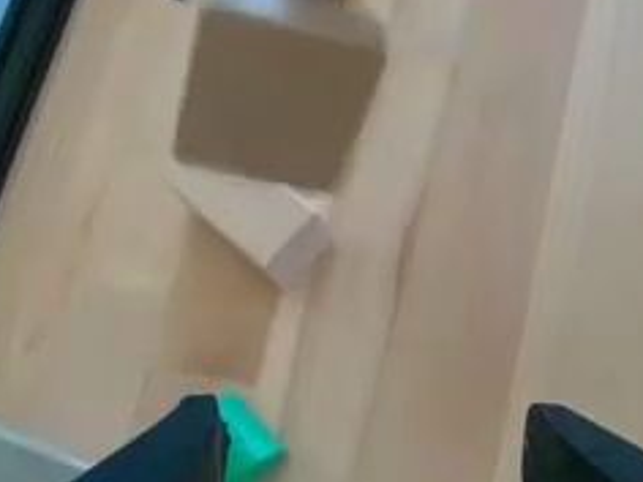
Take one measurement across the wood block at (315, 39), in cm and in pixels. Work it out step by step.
True size ≈ 2.9 cm
Edge pixels: (201, 13), (381, 54)
Size in pixels = √((381 - 201)² + (54 - 13)²) = 185 px
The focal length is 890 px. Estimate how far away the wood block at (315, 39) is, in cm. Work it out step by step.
Distance = focal length × true size / size in pixels = 890 × 2.9 / 185 = 14.0 cm
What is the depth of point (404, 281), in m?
0.34
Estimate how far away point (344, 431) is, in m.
0.33
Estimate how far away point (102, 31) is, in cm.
43.0
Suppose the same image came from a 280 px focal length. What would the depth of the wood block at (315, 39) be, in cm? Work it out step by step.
Distance = focal length × true size / size in pixels = 280 × 2.9 / 185 = 4.4 cm
